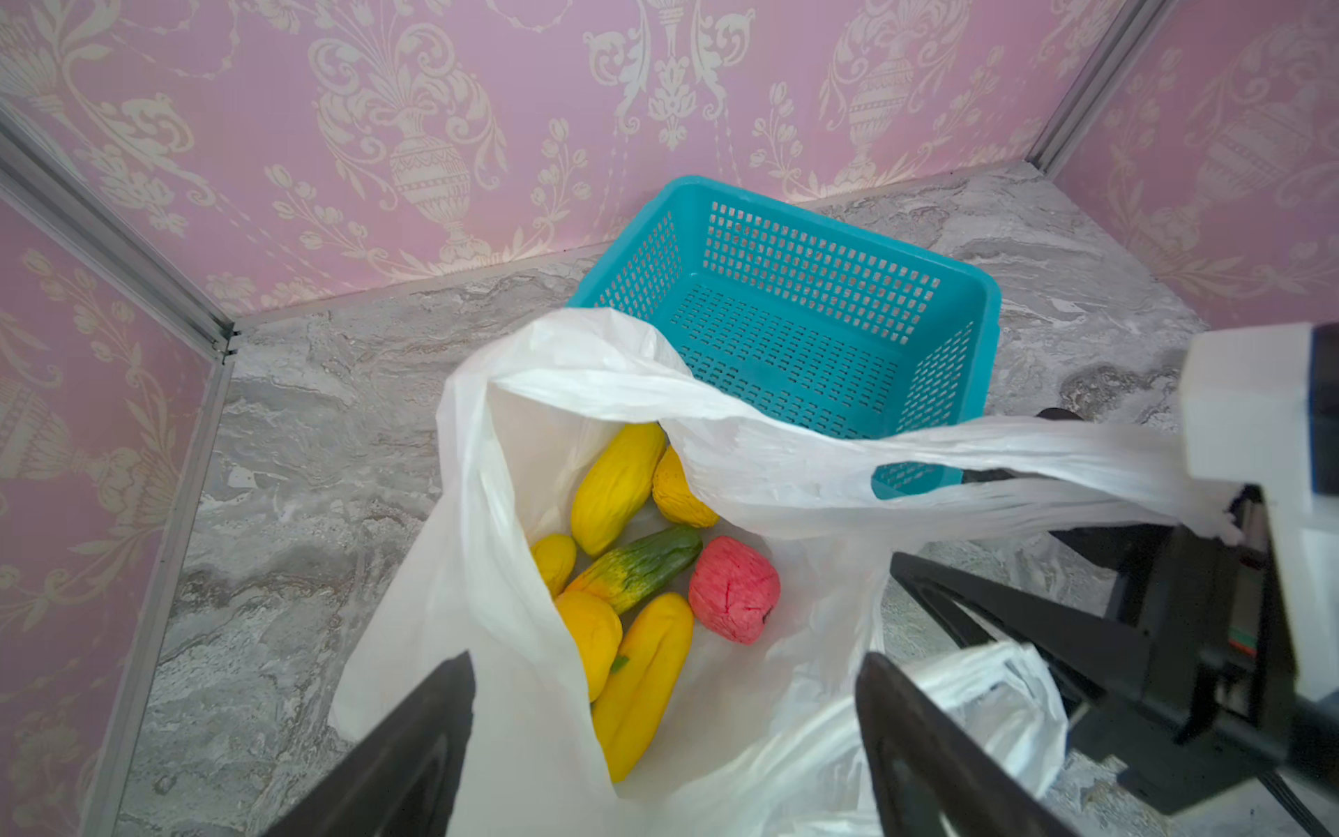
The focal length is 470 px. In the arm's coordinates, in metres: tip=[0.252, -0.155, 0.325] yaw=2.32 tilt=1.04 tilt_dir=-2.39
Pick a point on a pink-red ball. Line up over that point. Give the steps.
Pink-red ball: at (735, 600)
Spot straight below the gripper: (658, 721)
Gap right in the picture ~ 0.056 m
Gap up in the picture ~ 0.068 m
Picture right, in the arm's axes = (cos(yaw), sin(yaw)) = (cos(2.32), sin(2.32)) = (-0.681, 0.732)
Picture up, in the arm's axes = (-sin(yaw), cos(yaw)) = (-0.732, -0.681)
Move = gap right * picture right + gap up * picture up = 0.056 * (-0.681, 0.732) + 0.068 * (-0.732, -0.681) = (-0.088, -0.005) m
Goal = tip + move = (0.252, -0.155) + (-0.088, -0.005) = (0.164, -0.160) m
Distance to move = sqrt((-0.088)**2 + (-0.005)**2) = 0.088 m
Lined up before moving (within 0.02 m)? 0.088 >= 0.02, so no
